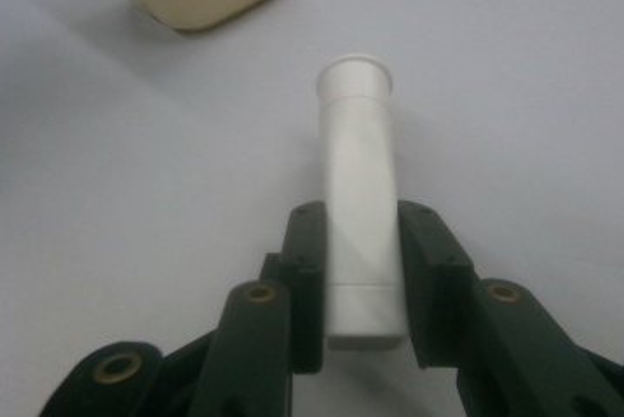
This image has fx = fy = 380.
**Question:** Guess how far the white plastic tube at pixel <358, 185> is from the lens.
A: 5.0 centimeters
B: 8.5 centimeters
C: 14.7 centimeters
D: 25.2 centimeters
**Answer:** B: 8.5 centimeters

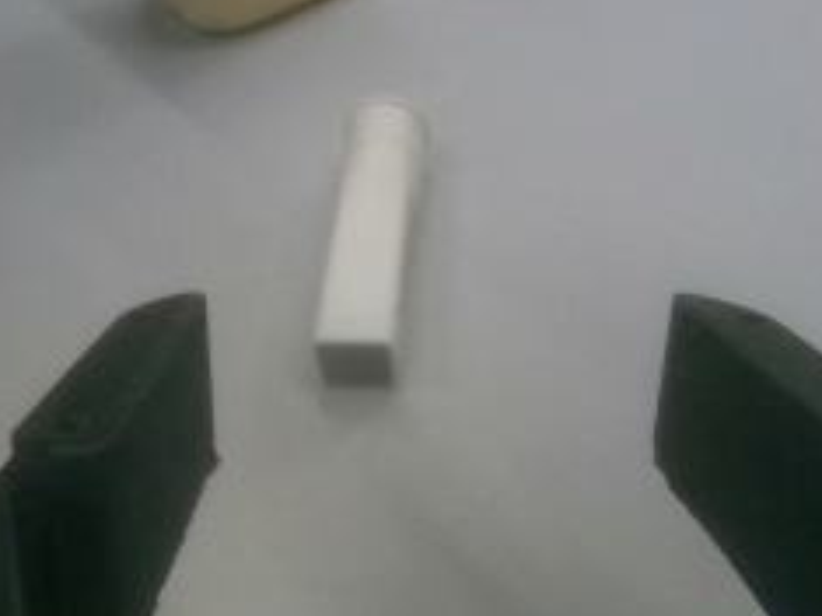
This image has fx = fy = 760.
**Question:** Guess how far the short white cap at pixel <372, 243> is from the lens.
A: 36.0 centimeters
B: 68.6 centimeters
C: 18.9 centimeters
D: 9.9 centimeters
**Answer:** C: 18.9 centimeters

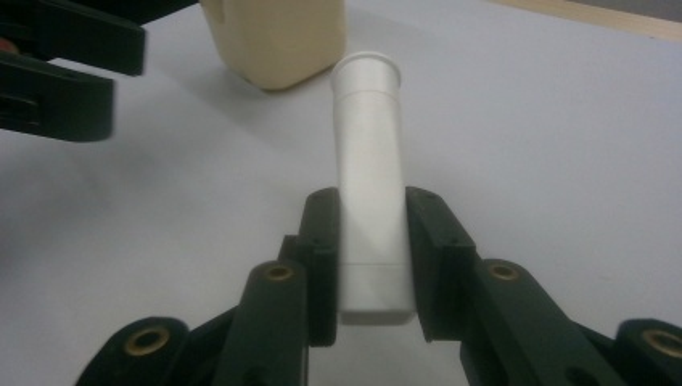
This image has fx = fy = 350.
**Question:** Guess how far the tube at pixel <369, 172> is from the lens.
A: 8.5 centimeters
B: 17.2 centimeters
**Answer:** A: 8.5 centimeters

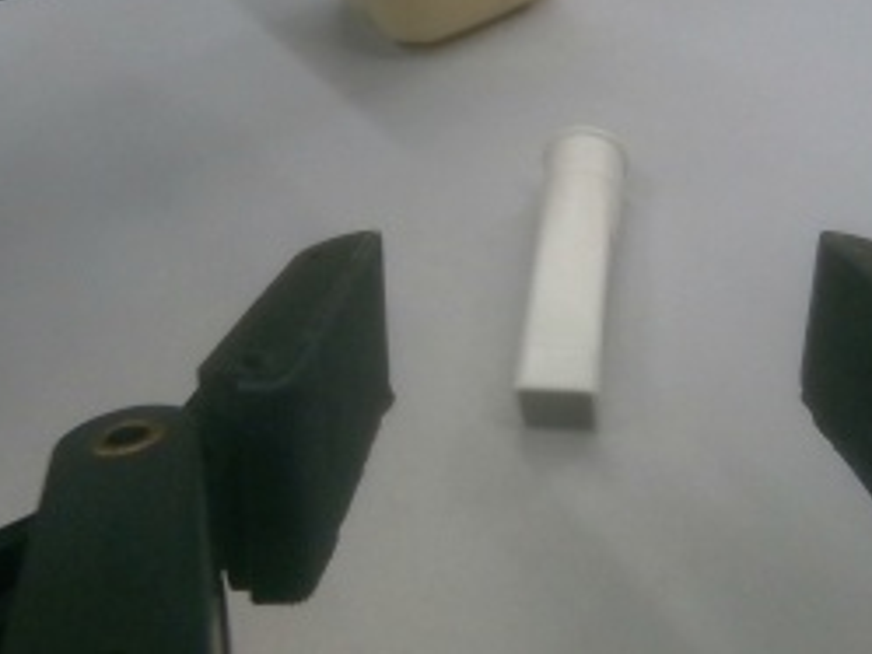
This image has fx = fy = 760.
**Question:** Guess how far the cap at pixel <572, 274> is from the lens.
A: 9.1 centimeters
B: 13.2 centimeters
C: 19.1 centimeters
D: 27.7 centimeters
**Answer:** C: 19.1 centimeters

